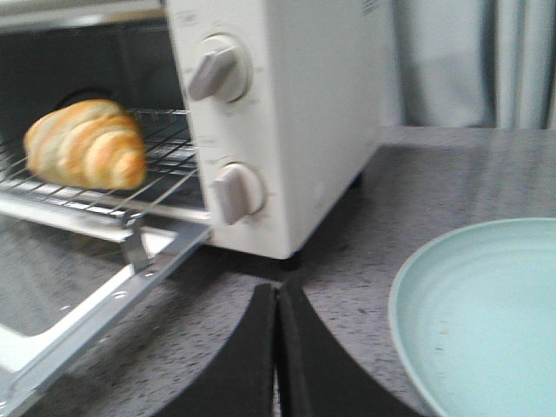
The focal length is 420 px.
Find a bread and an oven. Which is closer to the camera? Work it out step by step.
Bread: at (85, 145), depth ≈ 29.4 cm
Oven: at (249, 95), depth ≈ 24.1 cm
Comparison: 24.1 < 29.4
Closer: oven
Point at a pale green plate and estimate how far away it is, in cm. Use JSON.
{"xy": [472, 313], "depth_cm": 25.6}
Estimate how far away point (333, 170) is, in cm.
32.4
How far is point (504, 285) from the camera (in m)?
0.27
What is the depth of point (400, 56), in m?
0.58
